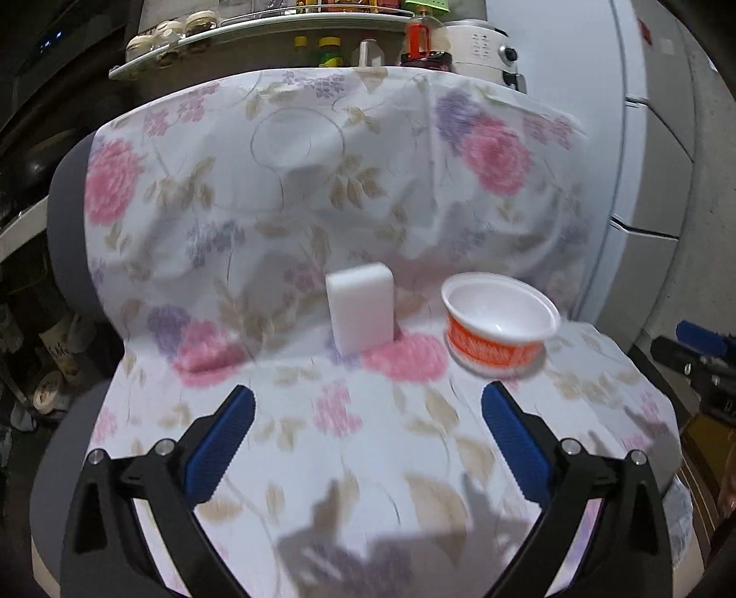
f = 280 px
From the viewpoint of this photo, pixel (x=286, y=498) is 183 mm away.
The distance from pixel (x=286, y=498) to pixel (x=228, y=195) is 282 mm.
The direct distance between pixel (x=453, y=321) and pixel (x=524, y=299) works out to 119 mm.
